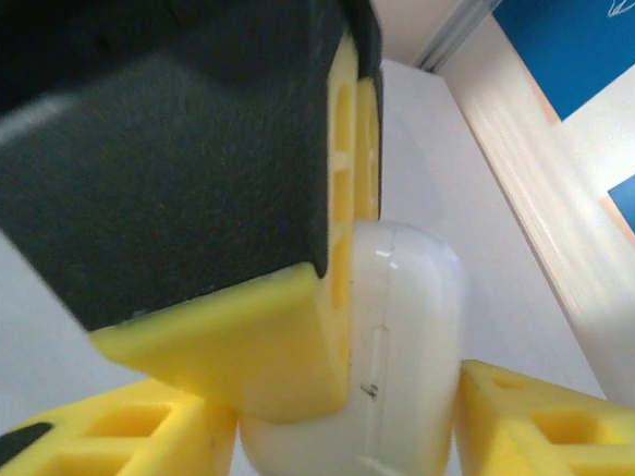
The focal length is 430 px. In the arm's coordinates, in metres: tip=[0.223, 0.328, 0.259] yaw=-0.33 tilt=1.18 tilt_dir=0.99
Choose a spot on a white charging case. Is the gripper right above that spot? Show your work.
White charging case: pixel (388, 439)
Spot straight below the gripper: (347, 379)
Error right in the picture ≈ 0.001 m
Error up in the picture ≈ -0.013 m
Picture right, in the arm's axes = (cos(yaw), sin(yaw)) = (cos(-0.33), sin(-0.33)) = (0.946, -0.324)
Picture up, in the arm's axes = (-sin(yaw), cos(yaw)) = (0.324, 0.946)
Move = error right × picture right + error up × picture up = 0.001 × (0.946, -0.324) + (-0.013) × (0.324, 0.946) = (-0.003, -0.013) m
Goal = tip + move = (0.223, 0.328) + (-0.003, -0.013) = (0.220, 0.315) m
Distance to move = √((-0.003)² + (-0.013)²) = 0.013 m
Lined up (within 0.02 m)? 0.013 < 0.02, so yes
